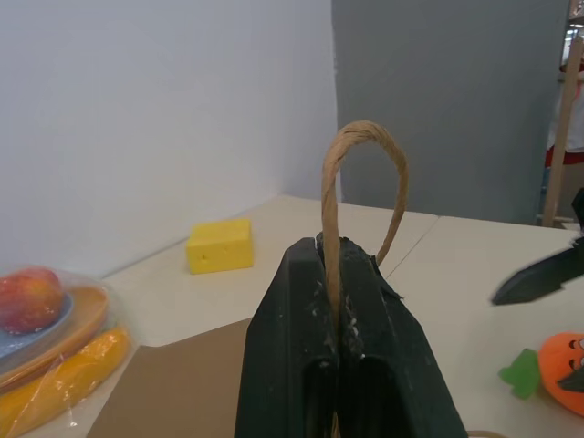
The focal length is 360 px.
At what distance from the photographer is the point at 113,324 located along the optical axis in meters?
0.414

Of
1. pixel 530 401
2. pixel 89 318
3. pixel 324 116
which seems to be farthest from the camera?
pixel 324 116

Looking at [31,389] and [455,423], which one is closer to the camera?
[455,423]

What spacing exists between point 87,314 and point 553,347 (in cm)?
45.0

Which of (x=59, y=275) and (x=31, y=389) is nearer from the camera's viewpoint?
(x=31, y=389)

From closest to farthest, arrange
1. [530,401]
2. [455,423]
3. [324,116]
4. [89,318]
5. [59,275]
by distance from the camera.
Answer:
[455,423]
[530,401]
[89,318]
[59,275]
[324,116]

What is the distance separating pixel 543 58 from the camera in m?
0.832

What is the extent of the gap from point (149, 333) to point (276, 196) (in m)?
0.494

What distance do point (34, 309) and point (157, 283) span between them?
177mm

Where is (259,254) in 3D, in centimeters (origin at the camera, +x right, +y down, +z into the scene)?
(-5.2, 5.7, 60.0)

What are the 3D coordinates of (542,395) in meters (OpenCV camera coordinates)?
(0.204, 0.143, 0.290)

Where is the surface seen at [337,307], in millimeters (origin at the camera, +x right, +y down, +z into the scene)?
(8, 16, 65)

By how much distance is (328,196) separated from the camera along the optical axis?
0.073 meters

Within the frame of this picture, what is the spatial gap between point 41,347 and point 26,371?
3.2 centimetres

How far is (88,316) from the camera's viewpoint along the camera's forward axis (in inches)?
15.64

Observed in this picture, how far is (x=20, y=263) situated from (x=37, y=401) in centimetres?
24.7

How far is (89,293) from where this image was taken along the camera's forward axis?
44.9 cm

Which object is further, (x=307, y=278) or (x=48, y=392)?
(x=48, y=392)

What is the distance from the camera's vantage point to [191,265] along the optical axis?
558mm

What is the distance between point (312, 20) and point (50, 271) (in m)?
0.756

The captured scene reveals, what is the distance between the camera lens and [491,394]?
0.971ft

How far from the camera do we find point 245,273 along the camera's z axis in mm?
547

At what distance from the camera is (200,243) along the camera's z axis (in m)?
0.550
